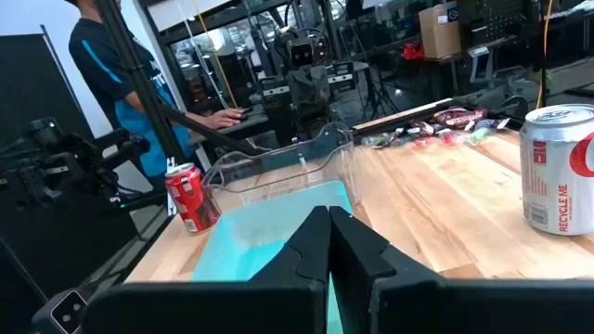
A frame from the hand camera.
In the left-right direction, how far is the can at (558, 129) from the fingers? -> right 21.8 cm
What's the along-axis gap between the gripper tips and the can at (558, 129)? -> 16.8 cm
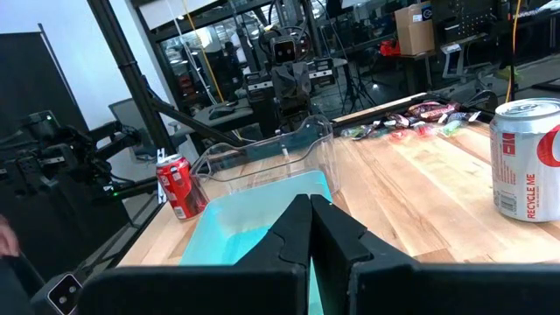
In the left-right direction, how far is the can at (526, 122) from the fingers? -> right 21.8 cm
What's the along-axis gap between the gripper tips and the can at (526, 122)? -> 16.8 cm
